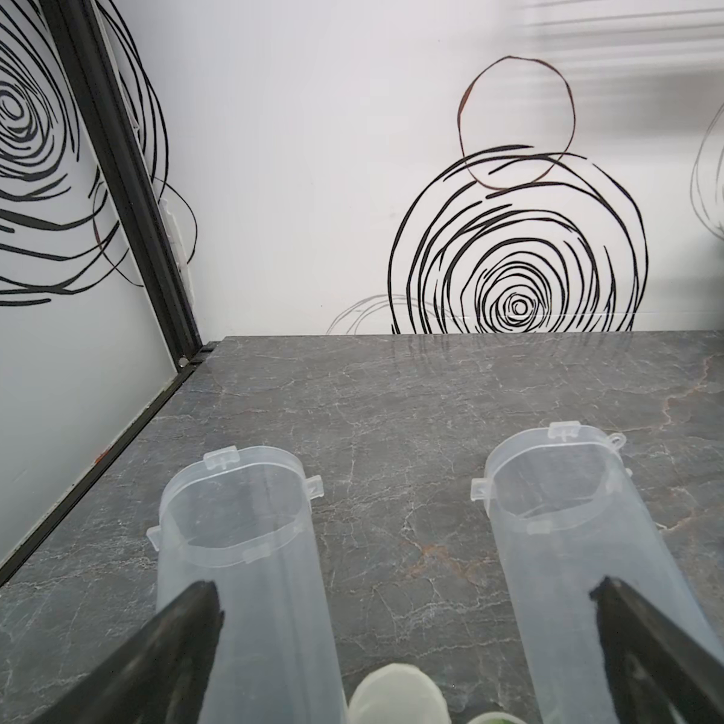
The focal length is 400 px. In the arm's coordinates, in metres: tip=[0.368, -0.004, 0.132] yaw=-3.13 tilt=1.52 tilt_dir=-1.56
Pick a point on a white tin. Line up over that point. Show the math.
White tin: pixel (397, 696)
Going straight down, the gripper lands: below the image
Offset right in the image: about -0.007 m
Offset up in the image: about 0.031 m
Image right, in the arm's axes = (cos(yaw), sin(yaw)) = (cos(-3.13), sin(-3.13)) = (-1.000, -0.012)
Image up, in the arm's axes = (-sin(yaw), cos(yaw)) = (0.012, -1.000)
Move = offset right * image right + offset up * image up = -0.007 * (-1.000, -0.012) + 0.031 * (0.012, -1.000) = (0.007, -0.031) m
Goal = tip + move = (0.368, -0.004) + (0.007, -0.031) = (0.375, -0.035) m
Distance to move = sqrt(0.007^2 + (-0.031)^2) = 0.032 m
Lined up already (within 0.02 m)? 0.032 >= 0.02, so no
